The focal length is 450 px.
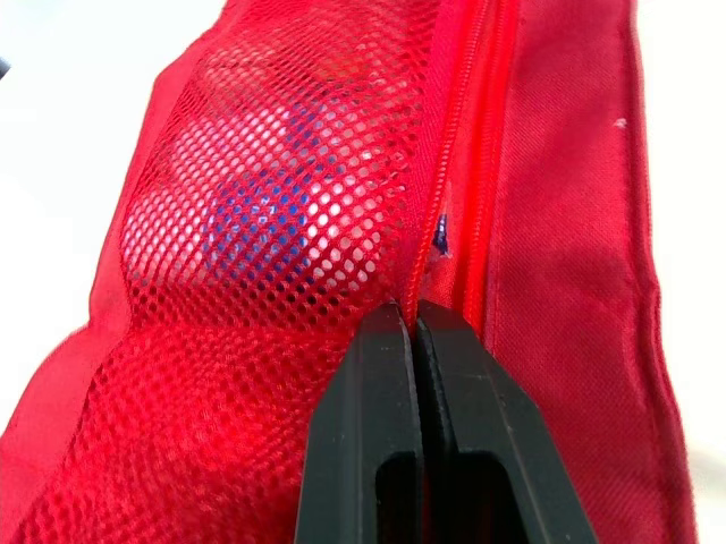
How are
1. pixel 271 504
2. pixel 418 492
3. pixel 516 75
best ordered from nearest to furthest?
pixel 418 492 < pixel 271 504 < pixel 516 75

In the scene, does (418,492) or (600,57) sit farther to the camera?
(600,57)

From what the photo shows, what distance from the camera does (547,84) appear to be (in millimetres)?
121

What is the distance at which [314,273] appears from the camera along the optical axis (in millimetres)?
101

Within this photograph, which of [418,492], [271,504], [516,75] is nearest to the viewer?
[418,492]

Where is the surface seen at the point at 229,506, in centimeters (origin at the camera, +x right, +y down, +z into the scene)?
(-2.8, 4.8, 9.1)

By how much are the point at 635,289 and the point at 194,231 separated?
0.354ft

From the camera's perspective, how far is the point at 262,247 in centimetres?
10.7

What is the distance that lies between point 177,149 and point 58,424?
0.088m

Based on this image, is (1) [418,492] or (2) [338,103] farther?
(2) [338,103]

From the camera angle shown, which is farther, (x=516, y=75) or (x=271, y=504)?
(x=516, y=75)

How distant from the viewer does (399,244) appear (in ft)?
0.320

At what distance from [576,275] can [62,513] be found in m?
0.130

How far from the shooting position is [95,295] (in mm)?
142

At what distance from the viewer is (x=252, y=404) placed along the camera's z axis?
98mm

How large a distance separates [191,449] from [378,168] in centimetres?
7.6

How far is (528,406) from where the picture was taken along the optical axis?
0.210 ft

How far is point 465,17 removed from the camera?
0.371 ft

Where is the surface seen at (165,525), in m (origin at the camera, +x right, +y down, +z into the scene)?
(-0.042, 0.053, 0.092)

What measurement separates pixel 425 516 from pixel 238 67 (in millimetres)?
142

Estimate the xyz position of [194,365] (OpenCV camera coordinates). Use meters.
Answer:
(-0.042, 0.023, 0.108)

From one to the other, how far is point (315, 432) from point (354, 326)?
0.124 feet

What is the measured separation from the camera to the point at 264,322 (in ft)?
0.350
